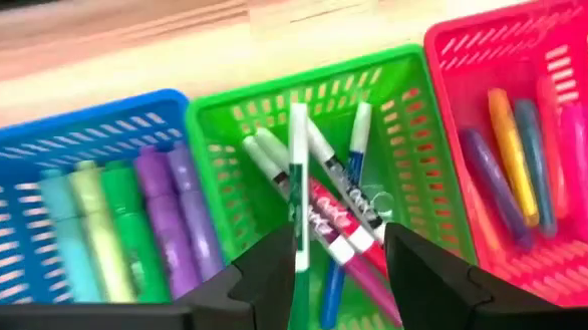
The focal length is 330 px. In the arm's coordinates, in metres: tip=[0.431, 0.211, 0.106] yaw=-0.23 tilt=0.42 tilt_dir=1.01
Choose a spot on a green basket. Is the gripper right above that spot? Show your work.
Green basket: at (314, 130)
Spot straight below the gripper: (317, 223)
Offset right in the image: about -0.003 m
Offset up in the image: about 0.050 m
Image right, in the arm's axes = (cos(yaw), sin(yaw)) = (cos(-0.23), sin(-0.23)) = (0.974, -0.228)
Image up, in the arm's axes = (-sin(yaw), cos(yaw)) = (0.228, 0.974)
Move = offset right * image right + offset up * image up = -0.003 * (0.974, -0.228) + 0.050 * (0.228, 0.974) = (0.008, 0.049) m
Target = tip + move = (0.431, 0.211) + (0.008, 0.049) = (0.439, 0.260) m
Distance to move = sqrt(0.008^2 + 0.049^2) = 0.050 m
Lined up (within 0.02 m)? 0.050 >= 0.02, so no
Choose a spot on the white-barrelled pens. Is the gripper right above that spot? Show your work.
White-barrelled pens: at (324, 191)
Spot straight below the gripper: (317, 223)
Offset right in the image: about 0.004 m
Offset up in the image: about 0.018 m
Image right, in the arm's axes = (cos(yaw), sin(yaw)) = (cos(-0.23), sin(-0.23)) = (0.974, -0.228)
Image up, in the arm's axes = (-sin(yaw), cos(yaw)) = (0.228, 0.974)
Move = offset right * image right + offset up * image up = 0.004 * (0.974, -0.228) + 0.018 * (0.228, 0.974) = (0.008, 0.017) m
Target = tip + move = (0.431, 0.211) + (0.008, 0.017) = (0.439, 0.228) m
Distance to move = sqrt(0.008^2 + 0.017^2) = 0.019 m
Lined up (within 0.02 m)? 0.019 < 0.02, so yes
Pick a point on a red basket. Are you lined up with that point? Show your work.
Red basket: at (475, 60)
Spot straight below the gripper: (317, 223)
Offset right in the image: about 0.094 m
Offset up in the image: about 0.095 m
Image right, in the arm's axes = (cos(yaw), sin(yaw)) = (cos(-0.23), sin(-0.23)) = (0.974, -0.228)
Image up, in the arm's axes = (-sin(yaw), cos(yaw)) = (0.228, 0.974)
Move = offset right * image right + offset up * image up = 0.094 * (0.974, -0.228) + 0.095 * (0.228, 0.974) = (0.113, 0.071) m
Target = tip + move = (0.431, 0.211) + (0.113, 0.071) = (0.544, 0.282) m
Distance to move = sqrt(0.113^2 + 0.071^2) = 0.133 m
Lined up (within 0.02 m)? 0.133 >= 0.02, so no
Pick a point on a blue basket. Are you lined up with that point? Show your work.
Blue basket: at (53, 130)
Spot straight below the gripper: (317, 223)
Offset right in the image: about -0.118 m
Offset up in the image: about 0.043 m
Image right, in the arm's axes = (cos(yaw), sin(yaw)) = (cos(-0.23), sin(-0.23)) = (0.974, -0.228)
Image up, in the arm's axes = (-sin(yaw), cos(yaw)) = (0.228, 0.974)
Move = offset right * image right + offset up * image up = -0.118 * (0.974, -0.228) + 0.043 * (0.228, 0.974) = (-0.105, 0.069) m
Target = tip + move = (0.431, 0.211) + (-0.105, 0.069) = (0.326, 0.280) m
Distance to move = sqrt((-0.105)^2 + 0.069^2) = 0.126 m
Lined up (within 0.02 m)? 0.126 >= 0.02, so no
